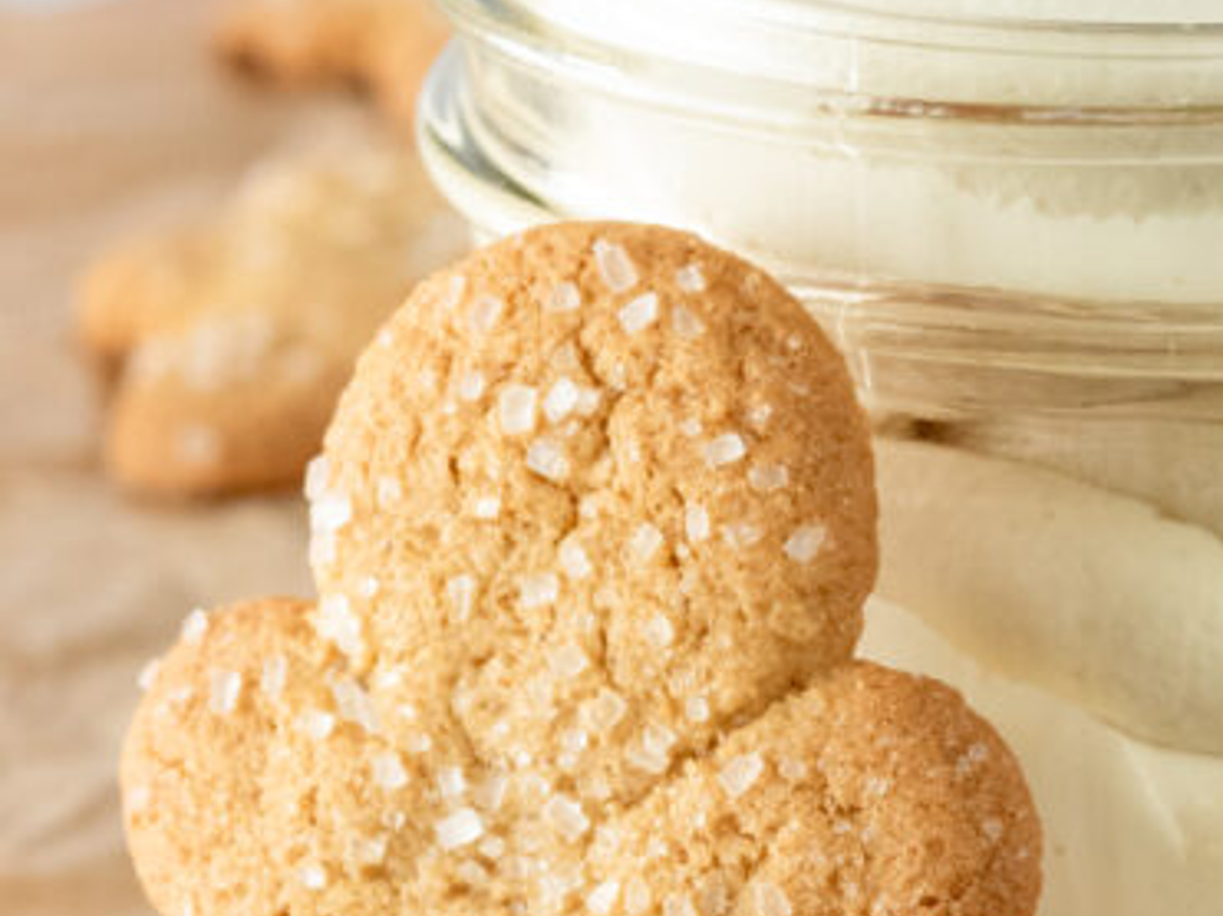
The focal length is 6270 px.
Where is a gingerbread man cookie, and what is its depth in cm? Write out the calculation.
Position in the image: (255, 317)
Edges: (107, 466), (417, 156)
Span in pixels = sqrt((417 - 107)^2 + (466 - 156)^2) = 438 px
Actual span ≈ 3.1 cm
Depth = focal length * actual span / span in pixels = 6270 * 3.1 / 438 = 44.4 cm
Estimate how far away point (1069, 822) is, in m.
0.304
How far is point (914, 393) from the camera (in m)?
0.302
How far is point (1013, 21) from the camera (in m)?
0.294
